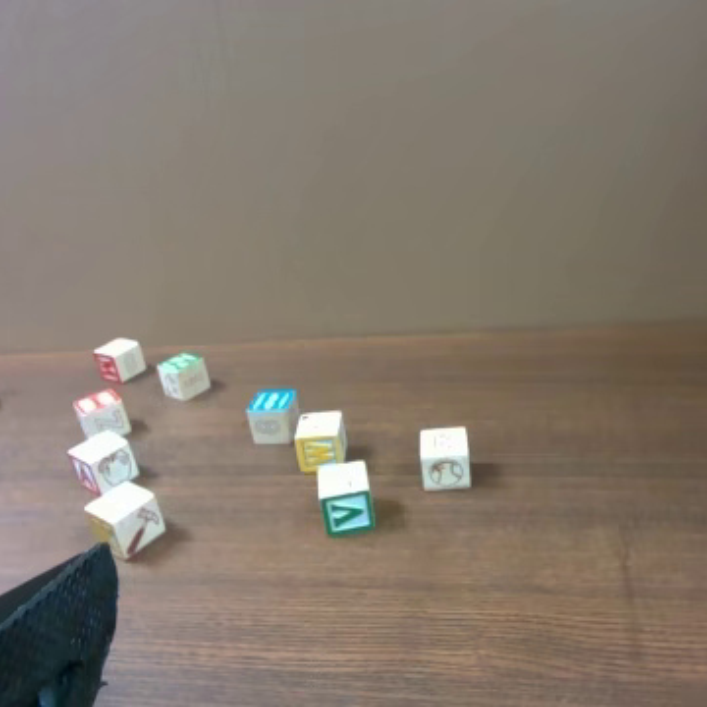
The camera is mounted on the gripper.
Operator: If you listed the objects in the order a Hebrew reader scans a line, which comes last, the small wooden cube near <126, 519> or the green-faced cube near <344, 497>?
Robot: the small wooden cube
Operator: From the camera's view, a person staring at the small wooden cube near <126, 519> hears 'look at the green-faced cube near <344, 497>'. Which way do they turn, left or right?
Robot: right
